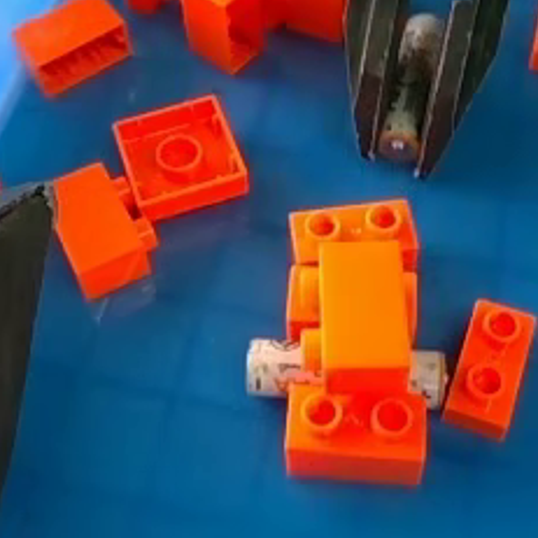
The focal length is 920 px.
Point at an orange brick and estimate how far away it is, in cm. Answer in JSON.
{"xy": [501, 331], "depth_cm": 21.5}
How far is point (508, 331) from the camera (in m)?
0.21
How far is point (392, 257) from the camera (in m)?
0.20
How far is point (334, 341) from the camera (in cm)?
18.8
